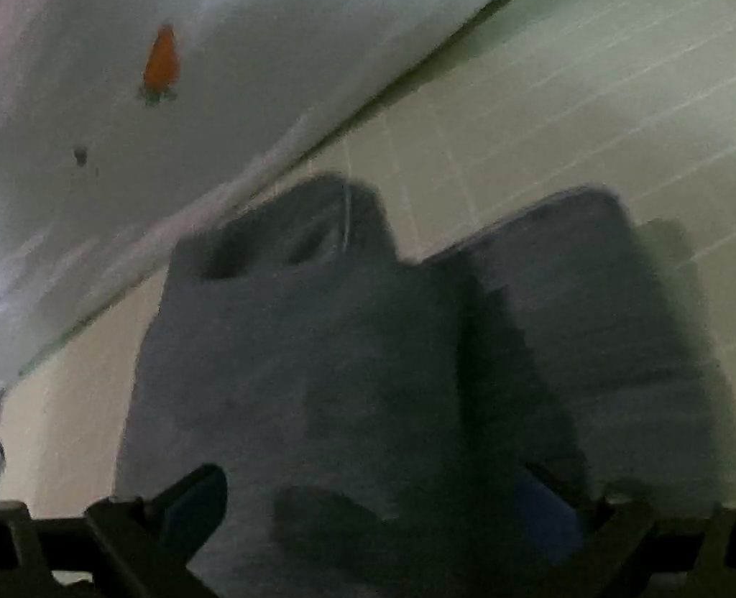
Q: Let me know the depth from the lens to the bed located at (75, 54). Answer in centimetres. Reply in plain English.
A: In this image, the depth of the bed located at (75, 54) is roughly 33.1 centimetres.
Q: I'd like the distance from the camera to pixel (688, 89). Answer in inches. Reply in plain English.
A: The depth of pixel (688, 89) is 9.6 inches.
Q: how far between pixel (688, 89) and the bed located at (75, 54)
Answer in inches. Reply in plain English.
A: distance from pixel (688, 89) to the bed located at (75, 54) is roughly 16.2 inches
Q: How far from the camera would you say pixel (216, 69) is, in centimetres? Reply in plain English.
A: Pixel (216, 69) has a depth from the camera of 37.3 centimetres.
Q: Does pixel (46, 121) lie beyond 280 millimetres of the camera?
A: Yep
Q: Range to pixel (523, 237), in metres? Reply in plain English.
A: Pixel (523, 237) is at a depth of 0.212 metres.
